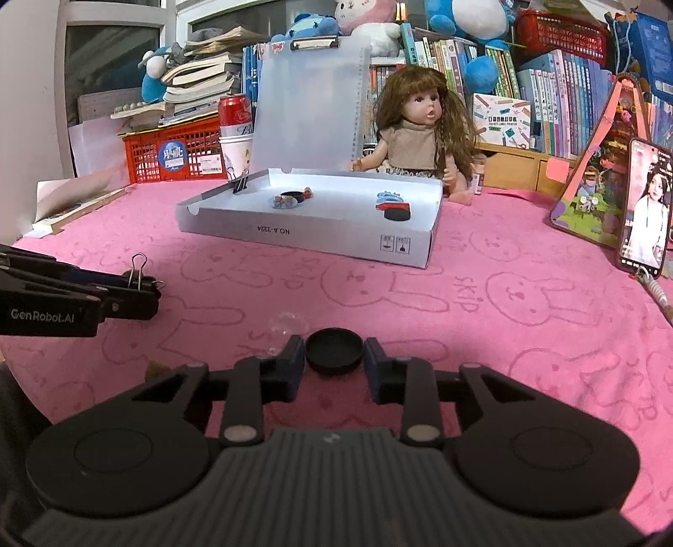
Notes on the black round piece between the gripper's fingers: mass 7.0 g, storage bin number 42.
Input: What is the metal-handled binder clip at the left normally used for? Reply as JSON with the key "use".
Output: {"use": "holding sheets of paper together"}
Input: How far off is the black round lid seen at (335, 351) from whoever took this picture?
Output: From the lens, the black round lid seen at (335, 351) is about 6.2 inches away.
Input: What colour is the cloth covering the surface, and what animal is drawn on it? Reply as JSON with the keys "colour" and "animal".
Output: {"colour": "pink", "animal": "rabbit"}
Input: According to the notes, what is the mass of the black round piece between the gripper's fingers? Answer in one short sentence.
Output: Its mass is 7.0 g.
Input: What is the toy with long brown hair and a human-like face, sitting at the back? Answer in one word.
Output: Doll
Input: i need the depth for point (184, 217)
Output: Point (184, 217) appears at a camera distance of 13.7 inches.
